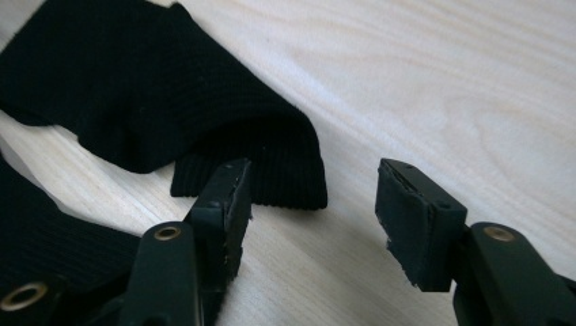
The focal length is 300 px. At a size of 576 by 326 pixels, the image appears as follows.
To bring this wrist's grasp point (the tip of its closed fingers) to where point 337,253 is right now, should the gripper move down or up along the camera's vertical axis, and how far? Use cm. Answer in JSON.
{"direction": "down", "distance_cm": 3.1}

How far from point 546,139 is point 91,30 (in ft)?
0.765

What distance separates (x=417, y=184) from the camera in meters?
0.079

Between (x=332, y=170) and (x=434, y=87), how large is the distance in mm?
61

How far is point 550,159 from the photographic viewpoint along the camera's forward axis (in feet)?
0.391

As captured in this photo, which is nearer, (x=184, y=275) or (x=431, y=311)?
(x=184, y=275)

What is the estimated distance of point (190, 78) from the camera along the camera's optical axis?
0.455 ft

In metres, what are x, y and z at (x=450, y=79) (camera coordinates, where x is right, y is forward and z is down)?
(0.075, 0.135, -0.038)

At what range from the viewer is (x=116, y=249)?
0.366 feet

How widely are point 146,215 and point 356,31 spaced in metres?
0.136

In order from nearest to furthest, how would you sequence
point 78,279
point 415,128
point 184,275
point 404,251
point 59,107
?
point 184,275, point 404,251, point 78,279, point 415,128, point 59,107

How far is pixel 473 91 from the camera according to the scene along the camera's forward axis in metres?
0.131

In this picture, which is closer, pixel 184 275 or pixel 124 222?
pixel 184 275

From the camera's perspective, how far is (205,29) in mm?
162

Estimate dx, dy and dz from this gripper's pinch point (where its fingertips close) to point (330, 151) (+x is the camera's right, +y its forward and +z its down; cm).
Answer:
(1.1, 2.1, -1.2)

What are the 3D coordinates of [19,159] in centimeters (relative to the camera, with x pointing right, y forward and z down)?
(-14.3, 15.7, -0.2)

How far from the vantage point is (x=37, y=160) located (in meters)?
0.155

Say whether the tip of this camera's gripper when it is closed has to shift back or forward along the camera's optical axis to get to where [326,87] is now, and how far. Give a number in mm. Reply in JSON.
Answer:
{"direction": "forward", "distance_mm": 30}

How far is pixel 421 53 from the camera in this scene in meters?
0.140

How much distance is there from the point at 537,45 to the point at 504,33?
0.014m

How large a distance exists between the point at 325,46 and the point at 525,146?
99 millimetres

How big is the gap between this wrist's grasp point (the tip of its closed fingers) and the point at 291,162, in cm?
1.0

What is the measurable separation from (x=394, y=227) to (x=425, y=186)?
0.054ft

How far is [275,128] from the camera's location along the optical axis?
0.121 meters

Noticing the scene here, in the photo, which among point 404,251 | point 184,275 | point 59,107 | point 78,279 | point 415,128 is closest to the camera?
point 184,275

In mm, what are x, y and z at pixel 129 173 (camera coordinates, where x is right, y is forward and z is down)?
(-78, 145, 5)

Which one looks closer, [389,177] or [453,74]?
[389,177]
